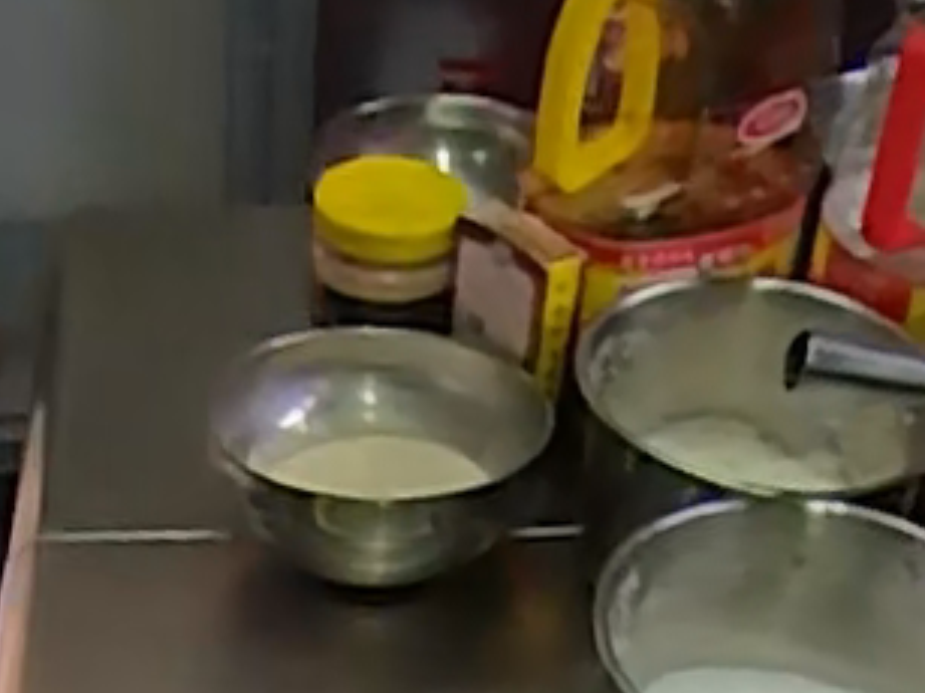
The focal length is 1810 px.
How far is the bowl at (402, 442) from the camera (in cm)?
77.5
